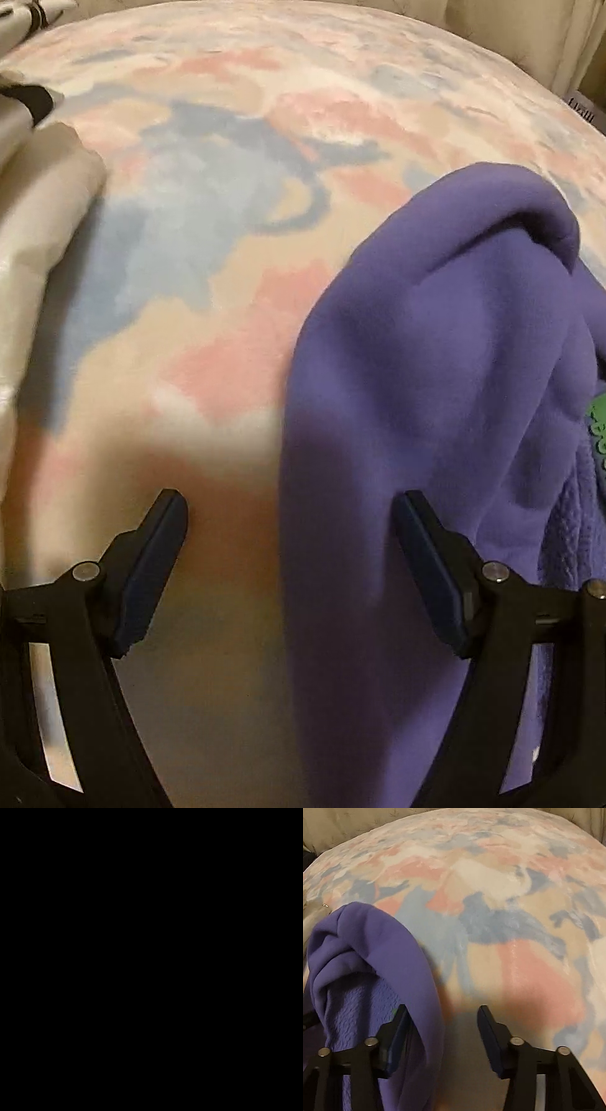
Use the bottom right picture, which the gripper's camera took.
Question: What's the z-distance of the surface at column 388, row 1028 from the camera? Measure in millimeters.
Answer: 87 mm

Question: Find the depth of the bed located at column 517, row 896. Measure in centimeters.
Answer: 23.7 cm

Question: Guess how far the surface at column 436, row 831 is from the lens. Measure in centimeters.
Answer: 42.2 cm

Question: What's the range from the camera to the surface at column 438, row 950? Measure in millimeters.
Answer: 205 mm

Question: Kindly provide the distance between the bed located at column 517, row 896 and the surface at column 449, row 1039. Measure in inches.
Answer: 8.6 in

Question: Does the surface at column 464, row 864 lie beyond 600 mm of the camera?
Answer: no

